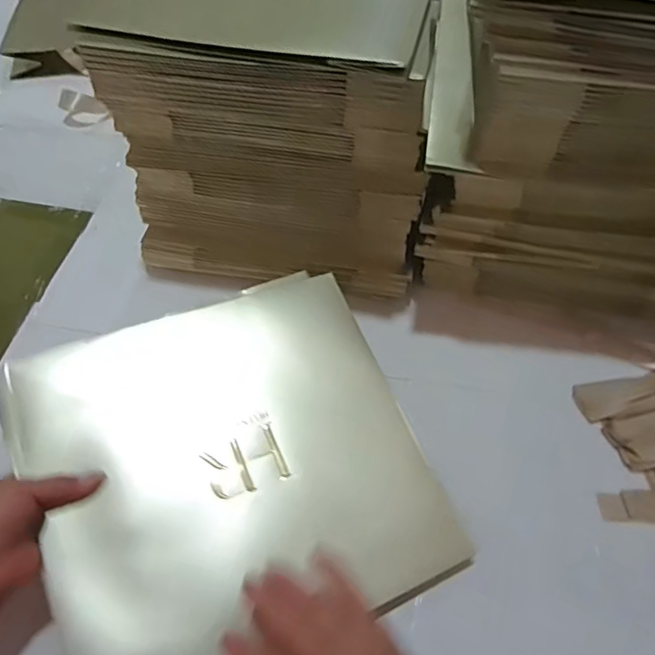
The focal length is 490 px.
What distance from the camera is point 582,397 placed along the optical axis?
1.623ft

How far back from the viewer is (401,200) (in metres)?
0.513

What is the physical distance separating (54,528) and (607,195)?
52.3 centimetres

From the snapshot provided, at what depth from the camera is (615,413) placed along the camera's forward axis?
0.477m

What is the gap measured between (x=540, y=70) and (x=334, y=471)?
341mm

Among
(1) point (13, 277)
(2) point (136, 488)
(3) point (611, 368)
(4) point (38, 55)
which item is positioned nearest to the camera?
(2) point (136, 488)

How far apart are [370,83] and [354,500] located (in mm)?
338

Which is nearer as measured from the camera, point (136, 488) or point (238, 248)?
point (136, 488)

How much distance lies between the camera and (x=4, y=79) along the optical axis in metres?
0.835

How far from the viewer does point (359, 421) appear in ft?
1.403

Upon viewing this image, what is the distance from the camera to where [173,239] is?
556 mm

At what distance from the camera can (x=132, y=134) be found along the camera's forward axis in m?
0.496

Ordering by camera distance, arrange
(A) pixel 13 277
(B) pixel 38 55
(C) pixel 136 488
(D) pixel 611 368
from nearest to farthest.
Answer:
(C) pixel 136 488
(D) pixel 611 368
(A) pixel 13 277
(B) pixel 38 55

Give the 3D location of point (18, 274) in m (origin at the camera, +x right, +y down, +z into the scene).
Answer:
(-0.359, -0.061, 0.566)

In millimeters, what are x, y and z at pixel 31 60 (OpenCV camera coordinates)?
(-486, -436, 814)

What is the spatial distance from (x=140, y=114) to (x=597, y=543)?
0.566 m

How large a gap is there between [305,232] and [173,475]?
286mm

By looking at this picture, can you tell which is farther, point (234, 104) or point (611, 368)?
point (611, 368)

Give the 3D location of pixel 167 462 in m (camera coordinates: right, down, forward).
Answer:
(-0.132, 0.112, 0.397)

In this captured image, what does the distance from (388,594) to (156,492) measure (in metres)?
0.197

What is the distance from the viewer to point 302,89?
423 millimetres

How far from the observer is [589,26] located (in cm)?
35.1
